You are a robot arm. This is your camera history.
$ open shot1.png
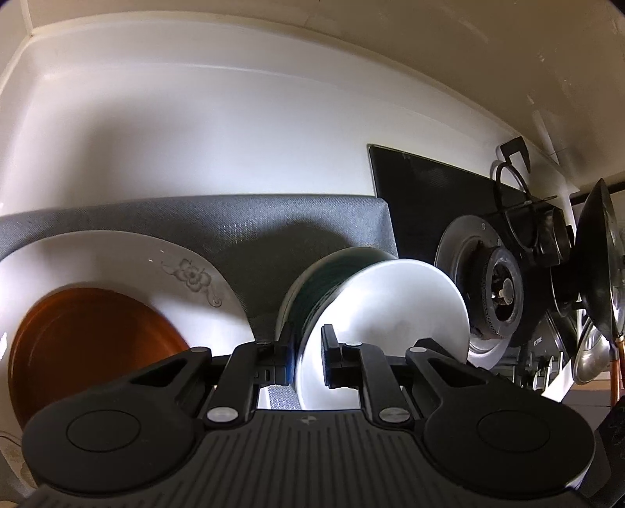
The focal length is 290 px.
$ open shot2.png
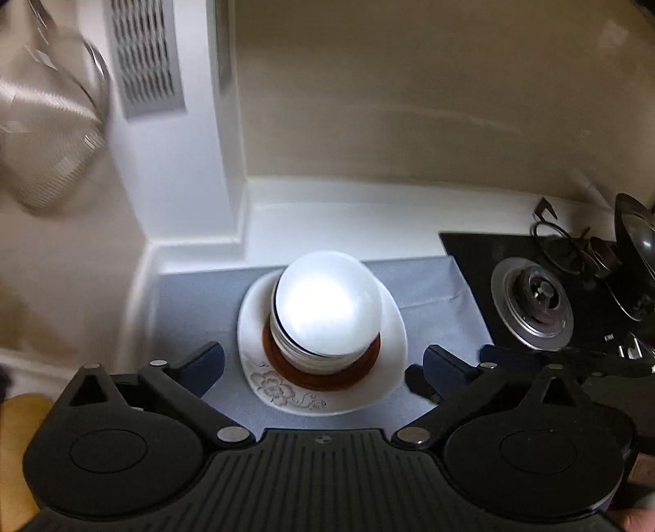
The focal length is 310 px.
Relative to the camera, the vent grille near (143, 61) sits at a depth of 9.0 inches.
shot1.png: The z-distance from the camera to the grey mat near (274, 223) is 8.9 inches.
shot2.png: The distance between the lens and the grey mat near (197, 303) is 17.1 inches.
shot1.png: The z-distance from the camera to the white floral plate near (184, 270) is 6.5 inches.
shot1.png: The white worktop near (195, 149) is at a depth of 8.4 inches.
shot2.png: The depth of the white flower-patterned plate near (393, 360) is 15.1 inches.
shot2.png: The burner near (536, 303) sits 17.1 inches from the camera.
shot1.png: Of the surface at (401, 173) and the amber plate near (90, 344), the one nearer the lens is the amber plate near (90, 344).
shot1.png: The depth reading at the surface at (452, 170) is 13.7 inches.
